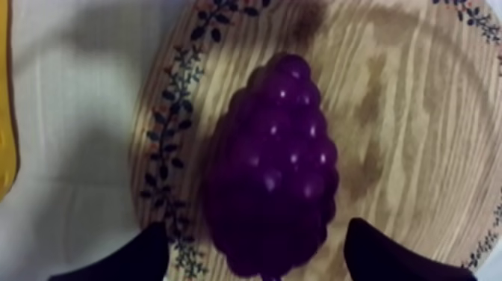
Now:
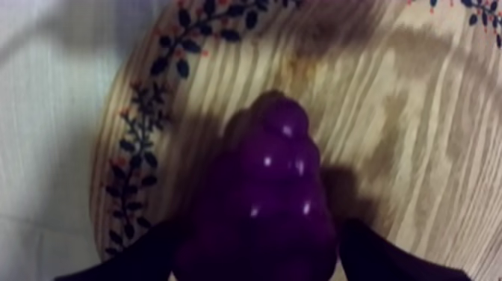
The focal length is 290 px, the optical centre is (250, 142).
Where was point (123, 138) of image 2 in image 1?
[166, 89]
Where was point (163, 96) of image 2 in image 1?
[200, 56]
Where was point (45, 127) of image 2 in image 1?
[91, 89]
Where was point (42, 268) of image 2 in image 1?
[72, 228]
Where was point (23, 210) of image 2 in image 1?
[59, 169]
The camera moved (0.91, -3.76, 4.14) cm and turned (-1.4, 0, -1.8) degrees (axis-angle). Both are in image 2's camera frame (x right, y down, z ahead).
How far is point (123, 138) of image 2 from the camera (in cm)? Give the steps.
Match in image 1: (166, 89)
Lens distortion: too large to triangulate
Depth ~ 13.7 cm
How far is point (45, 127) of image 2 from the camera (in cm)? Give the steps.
Match in image 1: (91, 89)
Lens distortion: too large to triangulate
Depth ~ 14.3 cm
